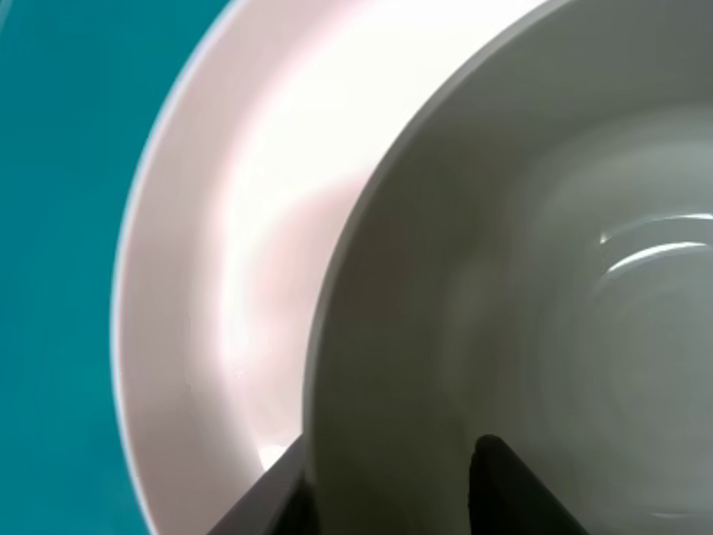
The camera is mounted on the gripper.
Give a pixel on the round whitish-pink plate, and its distance along the optical axis in cm. Write "skip" for anything that's not in the picture.
<244, 223>, 13 cm
In this image, which is closer: the spot at <89, 90> or the pale grey bowl at <667, 293>? Write "skip" for anything that's not in the picture.
The pale grey bowl at <667, 293>.
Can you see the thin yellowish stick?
No.
